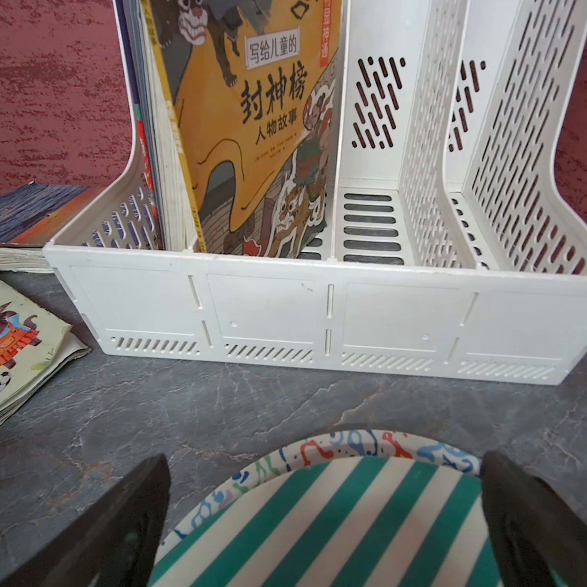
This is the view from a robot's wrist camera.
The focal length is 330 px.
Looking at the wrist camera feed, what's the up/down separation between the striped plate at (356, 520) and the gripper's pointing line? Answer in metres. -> Should be 0.065 m down.
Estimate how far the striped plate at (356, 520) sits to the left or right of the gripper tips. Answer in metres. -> Maybe 0.011 m to the right.
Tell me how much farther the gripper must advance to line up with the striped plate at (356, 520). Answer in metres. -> That'd be 0.027 m.
